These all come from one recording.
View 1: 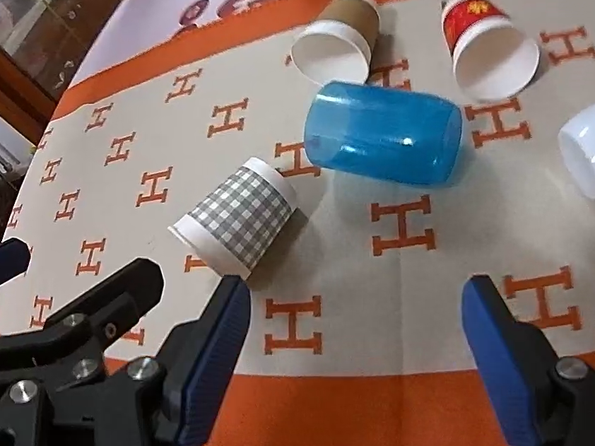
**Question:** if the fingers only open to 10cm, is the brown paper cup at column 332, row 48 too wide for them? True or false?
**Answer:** false

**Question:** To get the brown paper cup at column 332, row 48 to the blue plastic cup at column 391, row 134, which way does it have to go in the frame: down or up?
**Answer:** down

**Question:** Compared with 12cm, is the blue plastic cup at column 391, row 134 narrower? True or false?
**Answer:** true

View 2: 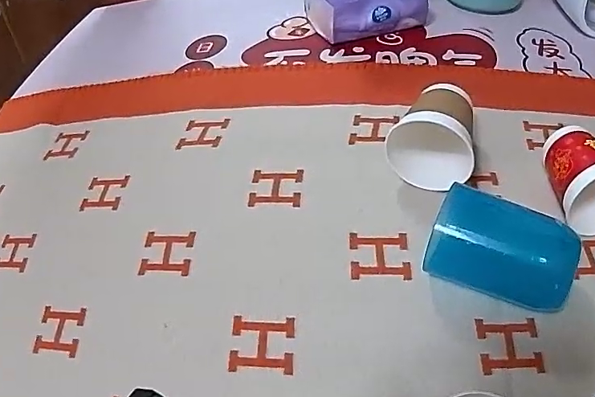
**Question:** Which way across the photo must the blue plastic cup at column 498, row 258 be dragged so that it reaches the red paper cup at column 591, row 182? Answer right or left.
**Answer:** right

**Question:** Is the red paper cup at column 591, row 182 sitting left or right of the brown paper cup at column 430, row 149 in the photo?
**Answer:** right

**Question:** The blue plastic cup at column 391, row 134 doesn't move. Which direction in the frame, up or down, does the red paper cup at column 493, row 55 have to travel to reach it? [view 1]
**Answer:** down

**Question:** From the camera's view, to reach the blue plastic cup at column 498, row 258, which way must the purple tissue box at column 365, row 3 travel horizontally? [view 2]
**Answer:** right

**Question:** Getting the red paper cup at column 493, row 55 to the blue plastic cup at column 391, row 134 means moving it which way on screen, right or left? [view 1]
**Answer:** left

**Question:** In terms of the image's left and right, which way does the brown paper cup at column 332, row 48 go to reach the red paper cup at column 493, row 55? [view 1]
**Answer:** right

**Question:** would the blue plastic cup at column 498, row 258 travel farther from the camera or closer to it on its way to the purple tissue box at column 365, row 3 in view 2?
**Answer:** farther

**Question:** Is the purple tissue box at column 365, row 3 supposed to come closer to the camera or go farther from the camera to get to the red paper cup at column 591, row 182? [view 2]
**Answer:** closer

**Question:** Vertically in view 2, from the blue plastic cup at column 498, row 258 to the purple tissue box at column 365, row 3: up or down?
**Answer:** up

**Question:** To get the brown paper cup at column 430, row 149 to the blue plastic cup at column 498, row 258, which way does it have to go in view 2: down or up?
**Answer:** down

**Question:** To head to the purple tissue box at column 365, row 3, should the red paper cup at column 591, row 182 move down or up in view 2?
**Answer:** up

